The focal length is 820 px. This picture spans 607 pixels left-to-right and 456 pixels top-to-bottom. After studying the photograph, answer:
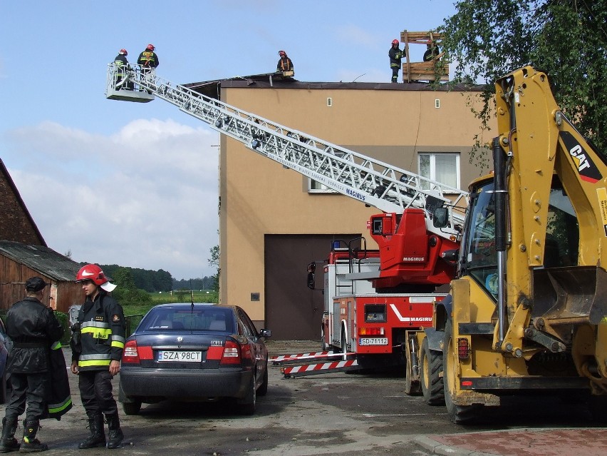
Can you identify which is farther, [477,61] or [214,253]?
[214,253]

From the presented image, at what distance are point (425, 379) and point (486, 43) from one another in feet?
22.5

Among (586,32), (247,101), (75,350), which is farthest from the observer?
(247,101)

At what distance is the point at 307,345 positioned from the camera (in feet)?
78.0

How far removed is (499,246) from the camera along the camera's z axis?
7.76m

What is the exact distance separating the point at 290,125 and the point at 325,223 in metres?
3.20

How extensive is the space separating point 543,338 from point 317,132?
1840 centimetres

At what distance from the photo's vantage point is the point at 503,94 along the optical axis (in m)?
8.00

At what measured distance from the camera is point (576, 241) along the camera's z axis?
26.7 ft

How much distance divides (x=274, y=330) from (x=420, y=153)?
7.19 m

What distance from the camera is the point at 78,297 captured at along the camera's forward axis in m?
40.6

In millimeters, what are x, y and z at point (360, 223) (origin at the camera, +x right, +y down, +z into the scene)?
(1783, -133, 25531)

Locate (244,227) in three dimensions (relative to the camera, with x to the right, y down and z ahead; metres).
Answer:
(-1.83, -0.02, 25.23)

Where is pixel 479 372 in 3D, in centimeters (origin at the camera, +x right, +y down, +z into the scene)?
(176, 145, 822)

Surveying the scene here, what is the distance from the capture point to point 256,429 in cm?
925

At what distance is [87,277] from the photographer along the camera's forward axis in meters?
8.26

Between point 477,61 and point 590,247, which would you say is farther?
point 477,61

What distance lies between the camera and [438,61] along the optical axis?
16031mm

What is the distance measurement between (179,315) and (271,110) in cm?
1546

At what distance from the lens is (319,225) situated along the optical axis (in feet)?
83.5

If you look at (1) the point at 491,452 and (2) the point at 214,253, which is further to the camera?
(2) the point at 214,253

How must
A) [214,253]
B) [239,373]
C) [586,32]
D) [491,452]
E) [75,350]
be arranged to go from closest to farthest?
[491,452]
[75,350]
[239,373]
[586,32]
[214,253]

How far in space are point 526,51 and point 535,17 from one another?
600mm
